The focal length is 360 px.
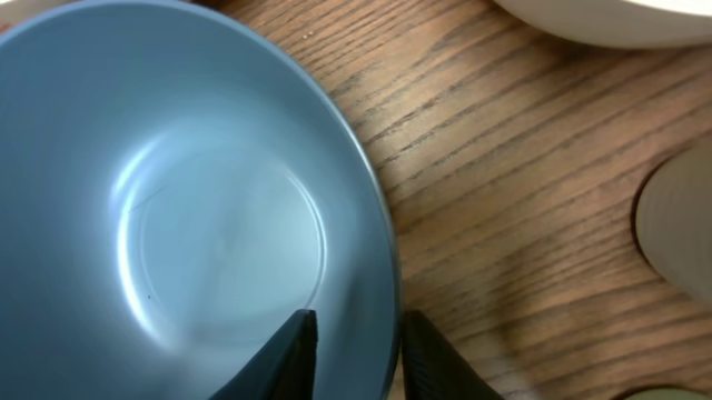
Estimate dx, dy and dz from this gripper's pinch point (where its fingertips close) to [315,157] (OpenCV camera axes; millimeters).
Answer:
(-13, -49, 33)

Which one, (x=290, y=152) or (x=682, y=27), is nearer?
(x=682, y=27)

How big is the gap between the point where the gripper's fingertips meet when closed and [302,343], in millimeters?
20

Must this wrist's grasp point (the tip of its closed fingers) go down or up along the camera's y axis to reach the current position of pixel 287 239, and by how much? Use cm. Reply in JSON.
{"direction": "up", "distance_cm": 1.9}

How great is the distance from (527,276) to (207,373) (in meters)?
0.134

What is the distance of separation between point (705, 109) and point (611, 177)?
1.56 inches

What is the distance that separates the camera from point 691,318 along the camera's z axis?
5.37 inches

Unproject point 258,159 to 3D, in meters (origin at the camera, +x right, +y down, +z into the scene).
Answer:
(-0.036, -0.015, 0.138)

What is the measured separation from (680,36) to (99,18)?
0.152 m

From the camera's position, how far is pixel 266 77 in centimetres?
10.9

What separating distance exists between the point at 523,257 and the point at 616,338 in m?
0.047

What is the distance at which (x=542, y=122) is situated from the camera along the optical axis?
0.466ft

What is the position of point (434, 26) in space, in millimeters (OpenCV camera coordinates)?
(34, -71, 147)

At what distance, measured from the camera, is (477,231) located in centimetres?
14.8

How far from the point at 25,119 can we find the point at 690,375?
255 millimetres

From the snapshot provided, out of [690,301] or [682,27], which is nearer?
[682,27]

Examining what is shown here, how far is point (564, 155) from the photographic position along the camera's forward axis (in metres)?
0.141

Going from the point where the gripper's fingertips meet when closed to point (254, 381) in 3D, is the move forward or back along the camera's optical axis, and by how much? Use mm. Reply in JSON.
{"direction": "back", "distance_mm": 36}

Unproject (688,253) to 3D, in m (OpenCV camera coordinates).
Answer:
(0.101, 0.017, 0.108)

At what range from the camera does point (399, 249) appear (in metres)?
0.154

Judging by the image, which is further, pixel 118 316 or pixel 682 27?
pixel 118 316

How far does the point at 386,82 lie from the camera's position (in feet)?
0.498

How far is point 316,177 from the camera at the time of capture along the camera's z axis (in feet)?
0.433

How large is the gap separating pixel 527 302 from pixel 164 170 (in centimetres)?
15.6

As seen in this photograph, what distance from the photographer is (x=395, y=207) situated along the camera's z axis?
15.4 cm
